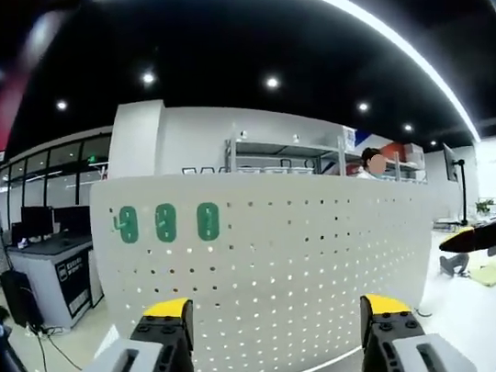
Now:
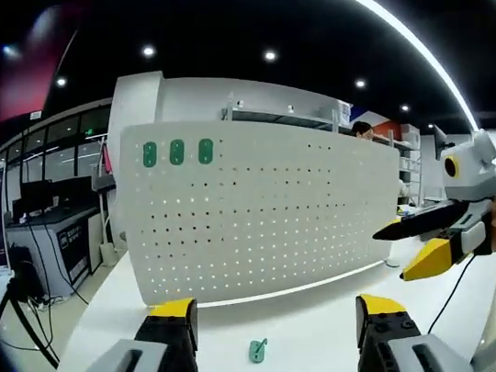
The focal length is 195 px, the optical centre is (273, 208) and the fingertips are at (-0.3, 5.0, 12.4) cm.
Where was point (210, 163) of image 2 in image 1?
[216, 240]
